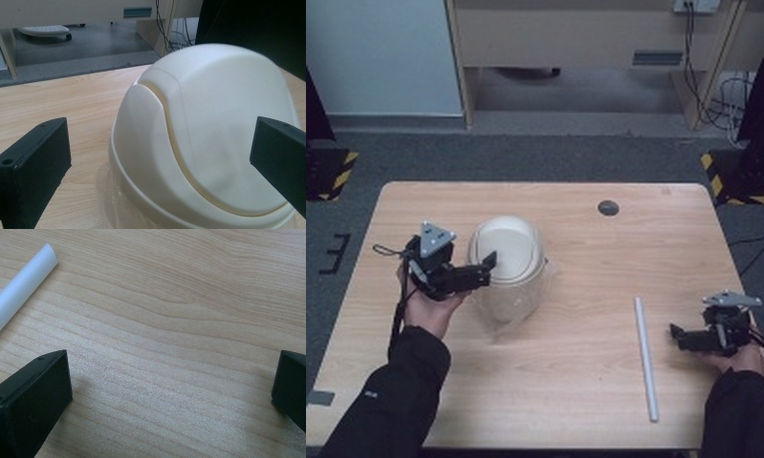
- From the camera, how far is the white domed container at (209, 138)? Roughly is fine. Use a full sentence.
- Looking through the camera, the white domed container at (209, 138) is about 11 cm away.
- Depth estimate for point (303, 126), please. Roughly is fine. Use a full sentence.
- The depth of point (303, 126) is 40 cm.
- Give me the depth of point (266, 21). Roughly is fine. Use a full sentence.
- Point (266, 21) has a depth from the camera of 127 cm.
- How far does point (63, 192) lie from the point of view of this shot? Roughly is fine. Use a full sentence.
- From the lens, point (63, 192) is about 24 cm away.
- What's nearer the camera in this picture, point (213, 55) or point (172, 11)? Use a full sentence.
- In the depth comparison of point (213, 55) and point (172, 11), the closer one is point (213, 55).
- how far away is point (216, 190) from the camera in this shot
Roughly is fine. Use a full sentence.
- The estimated depth of point (216, 190) from the camera is 11 cm.
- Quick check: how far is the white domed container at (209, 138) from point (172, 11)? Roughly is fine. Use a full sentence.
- The vector from the white domed container at (209, 138) to point (172, 11) has a length of 165 cm.
